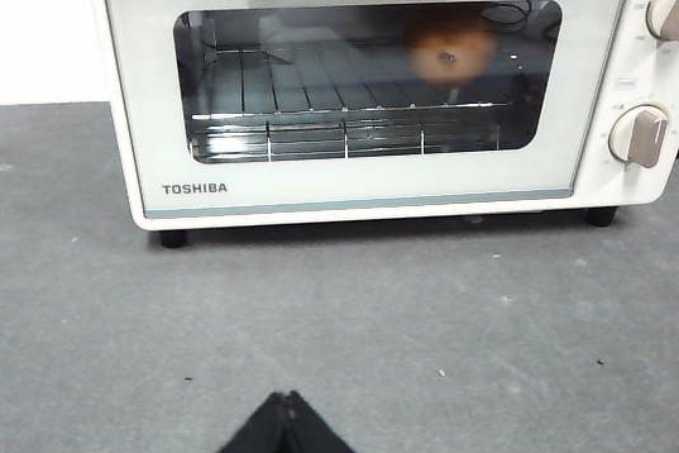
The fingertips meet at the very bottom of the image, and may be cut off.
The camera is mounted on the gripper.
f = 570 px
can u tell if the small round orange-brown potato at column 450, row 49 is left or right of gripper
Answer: right
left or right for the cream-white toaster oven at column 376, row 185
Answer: right
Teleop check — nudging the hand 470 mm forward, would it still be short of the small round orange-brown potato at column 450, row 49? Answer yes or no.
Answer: No.
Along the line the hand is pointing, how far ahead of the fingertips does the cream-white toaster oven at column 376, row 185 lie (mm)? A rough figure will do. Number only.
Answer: 274
